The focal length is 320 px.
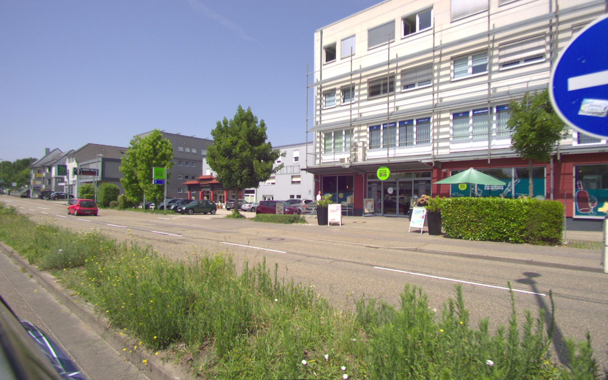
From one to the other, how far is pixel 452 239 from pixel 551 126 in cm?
494

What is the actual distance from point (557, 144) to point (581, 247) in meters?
3.48

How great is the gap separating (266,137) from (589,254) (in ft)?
56.8

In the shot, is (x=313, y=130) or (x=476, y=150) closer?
(x=476, y=150)

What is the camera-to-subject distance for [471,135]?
1637cm

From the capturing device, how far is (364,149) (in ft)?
71.0

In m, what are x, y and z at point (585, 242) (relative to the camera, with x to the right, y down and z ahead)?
(10.01, 1.81, 11.07)

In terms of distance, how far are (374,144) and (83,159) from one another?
70.4 meters

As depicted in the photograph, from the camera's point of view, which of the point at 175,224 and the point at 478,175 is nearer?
the point at 478,175

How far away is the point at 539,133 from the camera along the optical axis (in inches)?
433

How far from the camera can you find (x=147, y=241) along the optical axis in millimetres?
11450

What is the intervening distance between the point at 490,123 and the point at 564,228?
774 centimetres

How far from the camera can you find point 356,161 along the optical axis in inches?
853

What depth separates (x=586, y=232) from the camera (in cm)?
1377

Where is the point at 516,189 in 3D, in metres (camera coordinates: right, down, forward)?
(11.07, 0.03, 16.10)

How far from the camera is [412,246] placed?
10703mm

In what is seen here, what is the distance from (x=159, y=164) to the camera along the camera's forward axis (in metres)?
30.1

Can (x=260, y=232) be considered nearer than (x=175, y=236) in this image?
No

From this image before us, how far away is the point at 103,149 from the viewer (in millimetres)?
74702

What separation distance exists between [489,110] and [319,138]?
38.0ft

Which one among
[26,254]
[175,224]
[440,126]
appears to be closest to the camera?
[26,254]

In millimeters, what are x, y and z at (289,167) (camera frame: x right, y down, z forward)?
(-1431, -3030, 45442)

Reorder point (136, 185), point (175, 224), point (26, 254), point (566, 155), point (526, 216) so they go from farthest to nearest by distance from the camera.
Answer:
1. point (136, 185)
2. point (175, 224)
3. point (566, 155)
4. point (526, 216)
5. point (26, 254)
